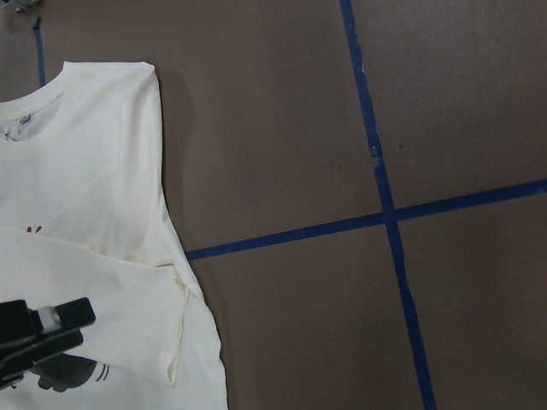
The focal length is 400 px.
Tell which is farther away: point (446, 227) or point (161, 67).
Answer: Farther: point (161, 67)
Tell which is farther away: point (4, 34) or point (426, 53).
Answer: Farther: point (4, 34)
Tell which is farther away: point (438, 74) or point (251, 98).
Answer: Farther: point (251, 98)
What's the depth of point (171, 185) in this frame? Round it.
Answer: Around 0.43 m.
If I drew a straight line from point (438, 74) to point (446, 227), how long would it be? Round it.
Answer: Close to 0.13 m.
